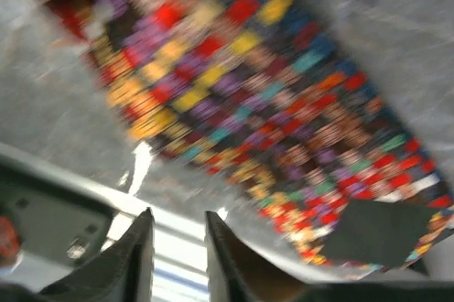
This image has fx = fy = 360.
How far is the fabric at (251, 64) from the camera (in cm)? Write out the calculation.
Physical size ≈ 6.6 cm
Opposite edges: (156, 150), (307, 14)
Size in pixels = √((307 − 156)² + (150 − 14)²) = 203 px
Distance from the camera = focal length × physical size ÷ size in pixels = 360 × 6.6 ÷ 203 = 11.7 cm
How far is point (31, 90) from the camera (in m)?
0.155
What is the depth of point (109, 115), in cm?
15.8
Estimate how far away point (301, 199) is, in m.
0.158
